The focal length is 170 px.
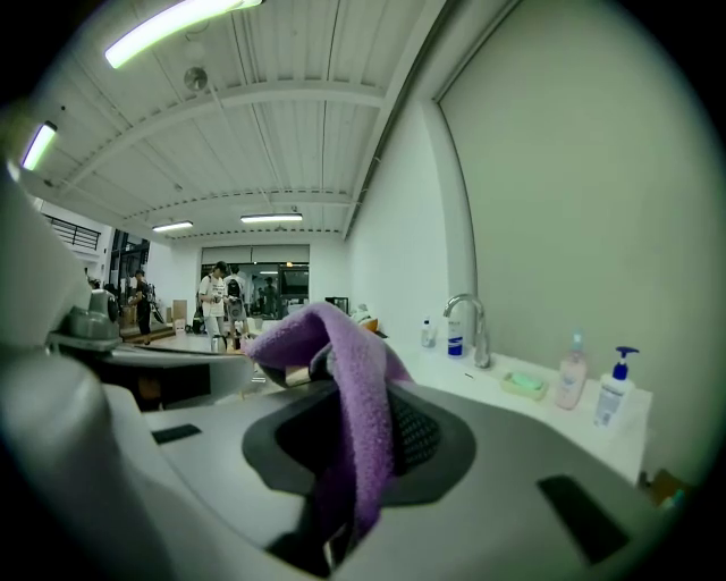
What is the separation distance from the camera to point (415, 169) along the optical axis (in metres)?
1.02

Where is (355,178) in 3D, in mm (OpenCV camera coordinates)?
(-157, -1800, 2400)

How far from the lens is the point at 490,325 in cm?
71.1

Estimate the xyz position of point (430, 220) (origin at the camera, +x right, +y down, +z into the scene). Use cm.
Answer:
(37.4, -41.9, 91.2)

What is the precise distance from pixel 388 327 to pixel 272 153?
2538 mm

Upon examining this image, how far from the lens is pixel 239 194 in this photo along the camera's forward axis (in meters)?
2.38

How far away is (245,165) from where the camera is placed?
1.77 metres

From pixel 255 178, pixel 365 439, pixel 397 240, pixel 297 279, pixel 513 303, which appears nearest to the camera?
pixel 365 439

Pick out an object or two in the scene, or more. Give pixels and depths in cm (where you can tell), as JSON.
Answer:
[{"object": "purple cloth", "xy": [365, 437], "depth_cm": 6.2}, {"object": "faucet", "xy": [482, 345], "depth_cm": 47.8}, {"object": "blue-pump bottle", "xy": [614, 389]}, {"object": "white counter", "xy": [535, 412]}, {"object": "pink bottle", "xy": [571, 370]}, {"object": "green soap dish", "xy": [523, 387]}]

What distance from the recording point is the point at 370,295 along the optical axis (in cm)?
224.6

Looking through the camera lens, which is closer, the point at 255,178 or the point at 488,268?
the point at 488,268

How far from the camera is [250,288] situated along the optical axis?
3851 millimetres

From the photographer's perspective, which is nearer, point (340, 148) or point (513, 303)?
point (513, 303)

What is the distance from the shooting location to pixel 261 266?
390.8cm

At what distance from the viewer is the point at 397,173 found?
132.0 cm

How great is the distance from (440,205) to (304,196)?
261.9cm

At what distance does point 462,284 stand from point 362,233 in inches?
88.12

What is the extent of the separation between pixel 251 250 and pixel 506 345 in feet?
16.40
